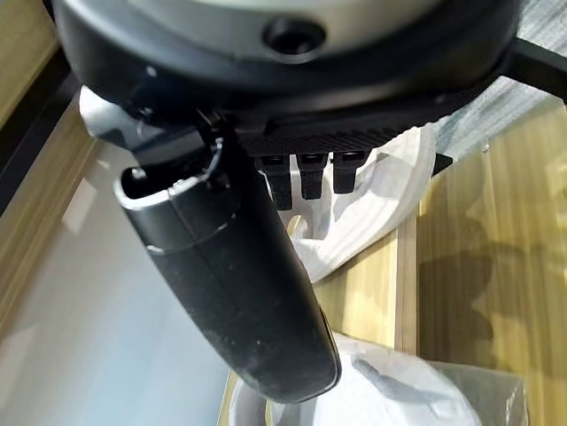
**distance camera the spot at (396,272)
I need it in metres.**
~0.169 m

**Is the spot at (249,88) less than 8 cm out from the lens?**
yes

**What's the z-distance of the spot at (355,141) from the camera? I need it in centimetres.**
~6.6 cm

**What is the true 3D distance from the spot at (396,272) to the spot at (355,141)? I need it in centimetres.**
~12.8 cm

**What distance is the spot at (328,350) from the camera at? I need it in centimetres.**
~8.1 cm

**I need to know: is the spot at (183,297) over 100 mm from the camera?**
no

